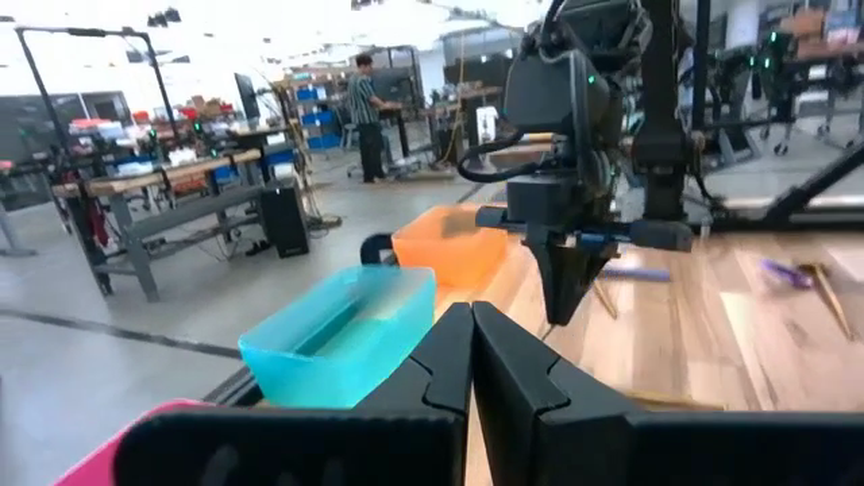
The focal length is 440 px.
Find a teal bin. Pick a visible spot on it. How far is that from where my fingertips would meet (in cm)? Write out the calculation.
Where the fingertips would meet: at (475, 323), depth ≈ 11.0 cm
Teal bin: at (331, 344), depth ≈ 48.6 cm
Forward = object depth − fingertip depth = 48.6 − 11.0 = 37.6 cm
Right of the fingertips ≈ -12.5 cm
Down from the fingertips ≈ 9.0 cm
Total distance = √(forward² + right² + down²) = √(37.6² + (-12.5)² + 9.0²) = 40.6 cm
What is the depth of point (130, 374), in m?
2.207
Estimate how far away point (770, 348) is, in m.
0.383
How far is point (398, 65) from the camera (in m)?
4.923
